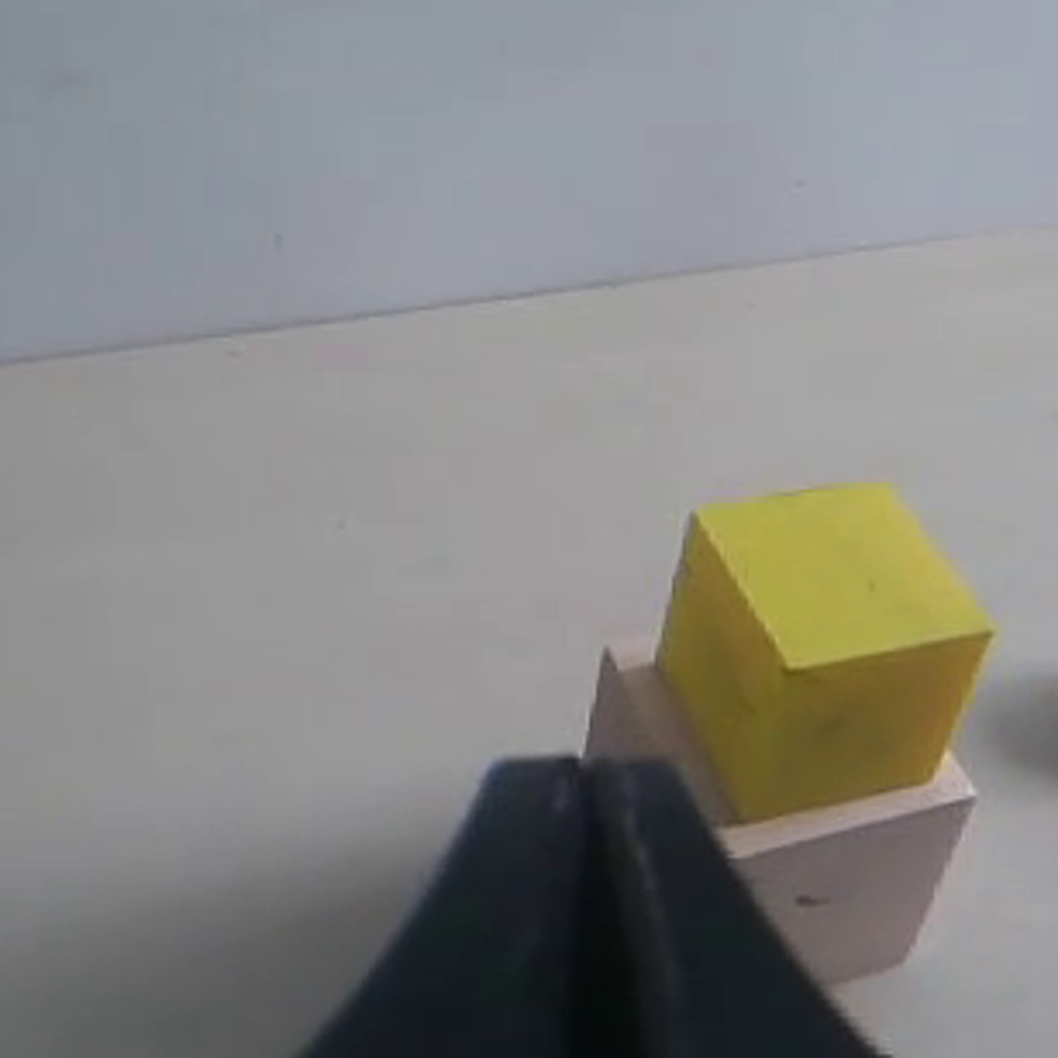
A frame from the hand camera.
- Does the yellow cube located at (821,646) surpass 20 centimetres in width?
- No.
